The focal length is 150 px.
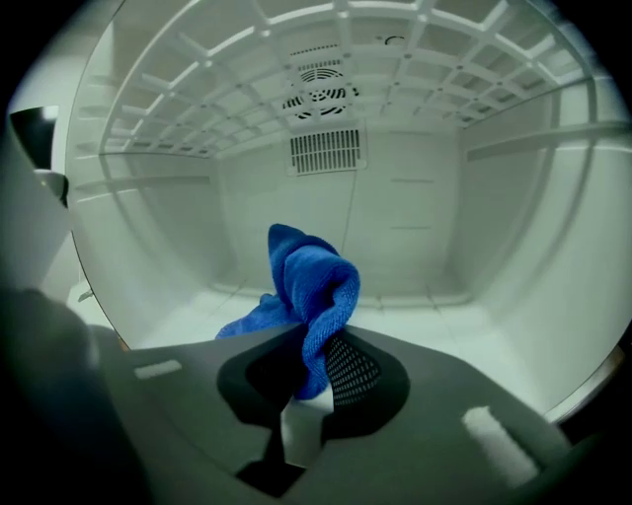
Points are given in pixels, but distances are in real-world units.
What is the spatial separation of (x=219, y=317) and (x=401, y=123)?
32.4cm

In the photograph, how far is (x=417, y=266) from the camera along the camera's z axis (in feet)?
0.630

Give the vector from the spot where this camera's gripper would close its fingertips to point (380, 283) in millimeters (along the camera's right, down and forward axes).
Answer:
(91, -7, 85)

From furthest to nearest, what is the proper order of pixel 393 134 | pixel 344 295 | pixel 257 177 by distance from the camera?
pixel 257 177
pixel 393 134
pixel 344 295

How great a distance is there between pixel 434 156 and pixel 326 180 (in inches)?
5.66

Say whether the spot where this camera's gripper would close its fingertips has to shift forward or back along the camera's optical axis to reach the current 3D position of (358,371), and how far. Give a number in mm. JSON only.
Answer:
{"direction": "back", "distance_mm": 42}

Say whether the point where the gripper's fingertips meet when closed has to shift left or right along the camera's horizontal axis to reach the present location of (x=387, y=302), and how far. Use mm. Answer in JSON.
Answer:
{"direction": "right", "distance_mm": 85}

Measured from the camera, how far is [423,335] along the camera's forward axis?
0.350 ft

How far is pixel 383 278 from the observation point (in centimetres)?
20.1

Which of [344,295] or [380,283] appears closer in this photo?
[344,295]

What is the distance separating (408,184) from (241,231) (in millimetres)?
255

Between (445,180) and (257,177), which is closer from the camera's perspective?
(445,180)

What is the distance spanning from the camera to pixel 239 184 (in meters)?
0.204

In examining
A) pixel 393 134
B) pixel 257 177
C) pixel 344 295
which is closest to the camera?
pixel 344 295

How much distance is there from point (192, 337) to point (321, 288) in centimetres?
15.9

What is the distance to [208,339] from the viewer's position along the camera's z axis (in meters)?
0.120

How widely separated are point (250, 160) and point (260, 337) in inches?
8.89

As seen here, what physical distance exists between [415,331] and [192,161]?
33.6 cm

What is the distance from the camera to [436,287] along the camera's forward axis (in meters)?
0.162

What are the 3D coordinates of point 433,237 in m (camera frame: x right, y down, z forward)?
(0.156, -0.017, 0.175)

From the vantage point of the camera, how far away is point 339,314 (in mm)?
90

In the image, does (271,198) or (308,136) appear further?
(271,198)

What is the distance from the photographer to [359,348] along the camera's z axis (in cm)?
6.8

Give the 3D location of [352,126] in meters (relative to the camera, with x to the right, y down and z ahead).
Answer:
(0.041, -0.153, 0.152)

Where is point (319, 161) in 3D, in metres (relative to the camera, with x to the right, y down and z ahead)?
(0.000, -0.115, 0.176)

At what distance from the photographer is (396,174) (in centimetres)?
16.2

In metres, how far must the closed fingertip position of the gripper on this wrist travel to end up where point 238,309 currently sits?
0.113
